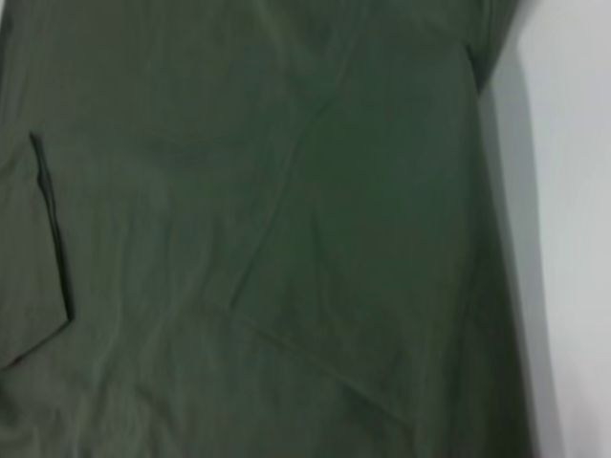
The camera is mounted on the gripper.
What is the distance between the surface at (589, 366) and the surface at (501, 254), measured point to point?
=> 5.3 centimetres
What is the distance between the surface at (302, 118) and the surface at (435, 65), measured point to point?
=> 7.9 centimetres
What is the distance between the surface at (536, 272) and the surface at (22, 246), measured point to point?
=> 42.4 centimetres
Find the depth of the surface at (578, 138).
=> 23.1 centimetres
